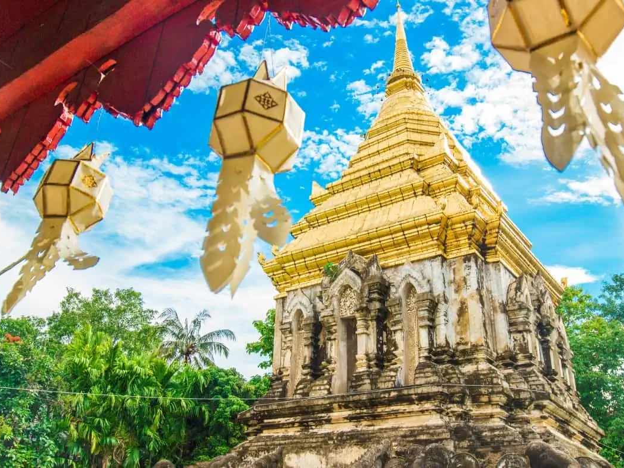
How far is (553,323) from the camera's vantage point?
11537 mm

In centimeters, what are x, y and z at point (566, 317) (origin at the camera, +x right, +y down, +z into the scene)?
(911, 299, 2041)

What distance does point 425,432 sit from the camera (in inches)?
336

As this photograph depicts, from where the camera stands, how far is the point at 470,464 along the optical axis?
7131 mm

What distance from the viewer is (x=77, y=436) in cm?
1758

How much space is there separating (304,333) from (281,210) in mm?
9734

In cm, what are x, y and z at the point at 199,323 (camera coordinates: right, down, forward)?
(-544, 435, 2768)

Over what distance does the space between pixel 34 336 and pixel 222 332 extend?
1164 centimetres

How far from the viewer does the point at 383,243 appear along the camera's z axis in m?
11.1

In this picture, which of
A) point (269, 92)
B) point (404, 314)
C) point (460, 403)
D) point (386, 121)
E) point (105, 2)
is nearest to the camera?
point (269, 92)

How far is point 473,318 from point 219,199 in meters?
8.53

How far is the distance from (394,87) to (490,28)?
14.5 meters

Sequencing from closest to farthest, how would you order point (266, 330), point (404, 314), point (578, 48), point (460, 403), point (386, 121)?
point (578, 48) < point (460, 403) < point (404, 314) < point (386, 121) < point (266, 330)

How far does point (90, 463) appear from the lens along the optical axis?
60.6 ft

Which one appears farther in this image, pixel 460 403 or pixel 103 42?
pixel 460 403

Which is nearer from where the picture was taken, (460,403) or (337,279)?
(460,403)

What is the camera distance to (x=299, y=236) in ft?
43.6

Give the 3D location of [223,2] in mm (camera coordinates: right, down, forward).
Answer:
(-417, -1093, 2702)

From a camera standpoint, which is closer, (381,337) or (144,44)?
(144,44)

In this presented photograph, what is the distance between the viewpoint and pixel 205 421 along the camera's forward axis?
18.9 m

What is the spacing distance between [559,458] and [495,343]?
3.36 metres

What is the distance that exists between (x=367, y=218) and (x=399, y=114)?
3.52 meters

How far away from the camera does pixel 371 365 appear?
1000 cm
